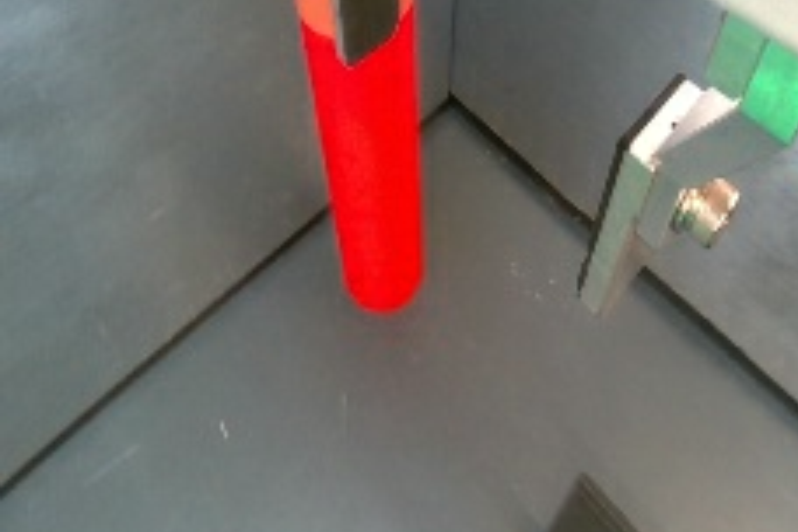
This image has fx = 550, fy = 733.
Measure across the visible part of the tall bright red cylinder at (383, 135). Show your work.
True size: about 4.7 cm
Edge pixels: (321, 137), (419, 134)
Size in pixels = sqrt((419 - 321)^2 + (137 - 134)^2) = 98 px
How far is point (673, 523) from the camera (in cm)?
27.8
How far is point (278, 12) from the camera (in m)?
0.343
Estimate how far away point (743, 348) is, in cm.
30.9
